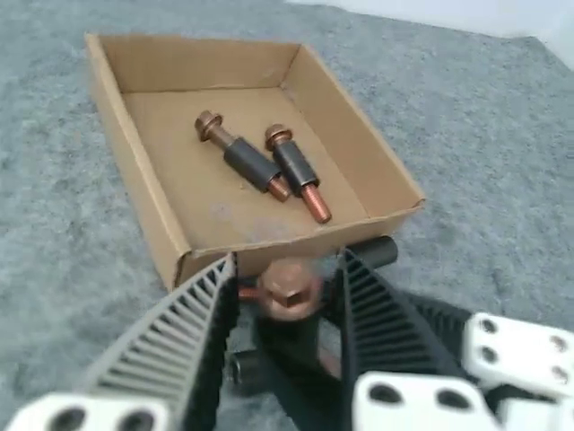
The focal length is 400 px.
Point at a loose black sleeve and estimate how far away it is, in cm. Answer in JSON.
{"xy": [375, 252], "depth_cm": 22.2}
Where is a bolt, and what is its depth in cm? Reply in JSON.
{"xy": [289, 293], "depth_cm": 12.1}
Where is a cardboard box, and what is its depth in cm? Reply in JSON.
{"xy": [135, 171], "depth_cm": 18.2}
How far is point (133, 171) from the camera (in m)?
0.19
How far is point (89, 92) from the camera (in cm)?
22.5
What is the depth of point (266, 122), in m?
0.28
